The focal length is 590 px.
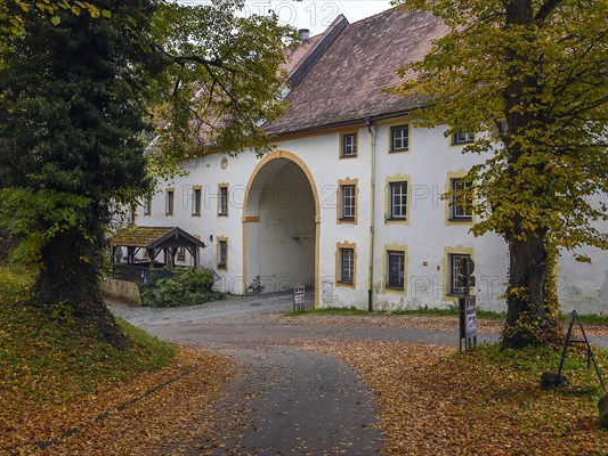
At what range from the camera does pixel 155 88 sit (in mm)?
12559

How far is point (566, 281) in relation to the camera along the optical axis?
63.5 ft

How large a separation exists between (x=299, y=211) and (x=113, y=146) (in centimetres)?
2320

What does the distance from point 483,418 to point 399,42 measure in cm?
2184

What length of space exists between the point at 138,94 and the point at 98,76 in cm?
102

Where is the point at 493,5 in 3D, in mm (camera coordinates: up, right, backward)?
(4196, 3562, -11146)

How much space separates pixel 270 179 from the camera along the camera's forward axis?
31491 millimetres

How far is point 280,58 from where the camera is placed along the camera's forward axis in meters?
14.6

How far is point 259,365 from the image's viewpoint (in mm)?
13095

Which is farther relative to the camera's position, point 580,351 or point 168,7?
point 168,7

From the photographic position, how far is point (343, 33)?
31.9 m

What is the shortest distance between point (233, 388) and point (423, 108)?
6442mm

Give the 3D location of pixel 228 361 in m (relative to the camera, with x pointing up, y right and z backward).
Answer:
(-3.10, -1.74, -13.58)

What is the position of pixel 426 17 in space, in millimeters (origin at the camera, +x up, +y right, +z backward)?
(9605, 5568, -26986)

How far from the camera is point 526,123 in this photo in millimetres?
10480

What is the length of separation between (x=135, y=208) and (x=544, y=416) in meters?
8.01

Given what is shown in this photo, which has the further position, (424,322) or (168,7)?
(424,322)

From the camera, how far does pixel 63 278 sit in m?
11.1

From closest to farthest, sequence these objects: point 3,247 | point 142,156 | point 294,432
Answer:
point 294,432, point 142,156, point 3,247

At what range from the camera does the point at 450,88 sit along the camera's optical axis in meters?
10.9

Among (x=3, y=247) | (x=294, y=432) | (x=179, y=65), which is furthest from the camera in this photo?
(x=3, y=247)

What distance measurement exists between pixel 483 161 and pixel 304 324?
8844mm
